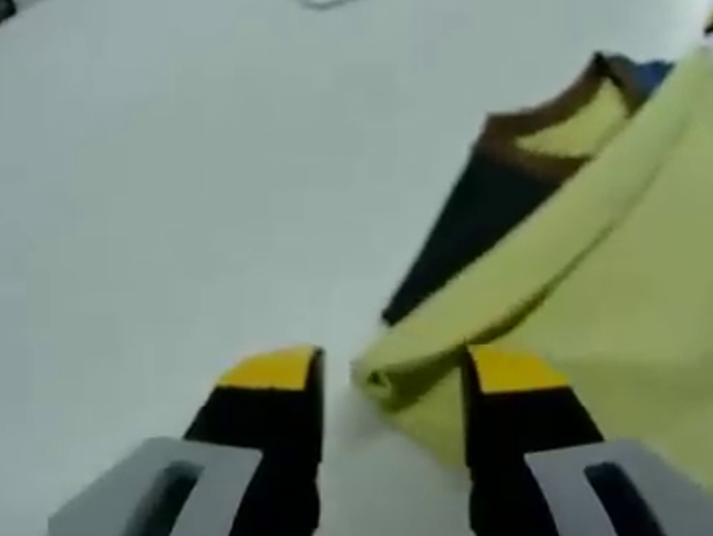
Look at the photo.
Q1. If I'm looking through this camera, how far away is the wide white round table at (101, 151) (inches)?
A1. Seen from the camera, the wide white round table at (101, 151) lies at a depth of 9.3in.

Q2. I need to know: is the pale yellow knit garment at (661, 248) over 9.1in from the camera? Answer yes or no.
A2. no

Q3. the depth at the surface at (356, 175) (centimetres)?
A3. The distance from the camera to the surface at (356, 175) is 20.8cm.

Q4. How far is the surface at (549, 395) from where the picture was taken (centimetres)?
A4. In camera coordinates, the surface at (549, 395) has a depth of 8.6cm.

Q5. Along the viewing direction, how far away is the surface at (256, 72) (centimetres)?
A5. The surface at (256, 72) is at a depth of 26.3cm.

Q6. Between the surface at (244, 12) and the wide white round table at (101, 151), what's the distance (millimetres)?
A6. The distance of the surface at (244, 12) from the wide white round table at (101, 151) is about 192mm.

